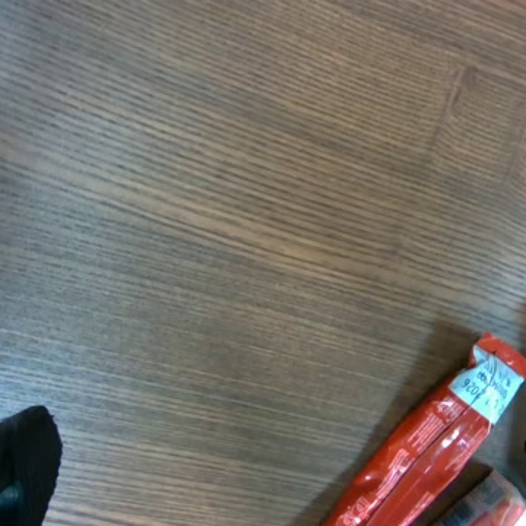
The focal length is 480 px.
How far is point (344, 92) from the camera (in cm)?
18.6
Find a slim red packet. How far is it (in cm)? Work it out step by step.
Pixel: (436, 439)
Edges: (403, 422), (459, 471)
Size in pixels = √((459 - 403)² + (471 - 422)²) = 74 px
True size ≈ 3.0 cm
Depth = focal length · true size / size in pixels = 480 · 3.0 / 74 = 19.5 cm
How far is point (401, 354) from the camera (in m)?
0.204
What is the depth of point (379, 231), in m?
0.195
